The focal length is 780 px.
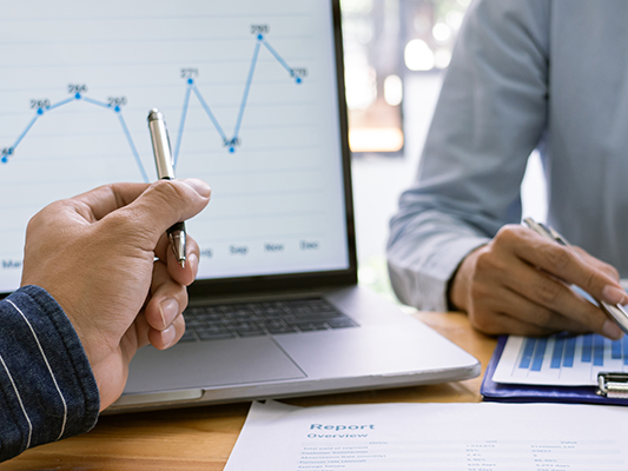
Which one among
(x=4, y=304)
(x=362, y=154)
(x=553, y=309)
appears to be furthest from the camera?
(x=362, y=154)

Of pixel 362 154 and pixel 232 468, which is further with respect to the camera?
pixel 362 154

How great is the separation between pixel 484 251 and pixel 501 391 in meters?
0.23

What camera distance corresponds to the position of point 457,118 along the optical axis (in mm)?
1152

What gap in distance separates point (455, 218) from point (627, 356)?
465 millimetres

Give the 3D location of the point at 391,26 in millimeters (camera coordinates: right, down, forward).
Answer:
(350, -939, 3498)

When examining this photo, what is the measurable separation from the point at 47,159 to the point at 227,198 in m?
0.17

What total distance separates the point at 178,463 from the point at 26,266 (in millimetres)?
158

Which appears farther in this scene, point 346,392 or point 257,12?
point 257,12

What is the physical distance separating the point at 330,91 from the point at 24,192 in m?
0.31

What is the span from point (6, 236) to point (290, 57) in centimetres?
33

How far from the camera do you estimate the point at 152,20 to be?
771 millimetres

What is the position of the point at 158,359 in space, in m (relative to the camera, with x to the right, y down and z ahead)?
(-0.12, 0.10, 0.62)

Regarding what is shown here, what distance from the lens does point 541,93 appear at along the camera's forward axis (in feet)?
3.80

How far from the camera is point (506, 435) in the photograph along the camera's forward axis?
0.50 metres

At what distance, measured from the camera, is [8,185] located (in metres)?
0.75

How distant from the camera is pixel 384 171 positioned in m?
3.68

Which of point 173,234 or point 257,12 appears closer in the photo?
point 173,234

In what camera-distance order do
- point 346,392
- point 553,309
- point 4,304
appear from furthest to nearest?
point 553,309, point 346,392, point 4,304

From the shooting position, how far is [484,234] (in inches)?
44.5

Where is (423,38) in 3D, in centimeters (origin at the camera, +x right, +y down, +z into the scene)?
(50, -89, 353)

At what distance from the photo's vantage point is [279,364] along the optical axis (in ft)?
1.97

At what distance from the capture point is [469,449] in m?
0.48
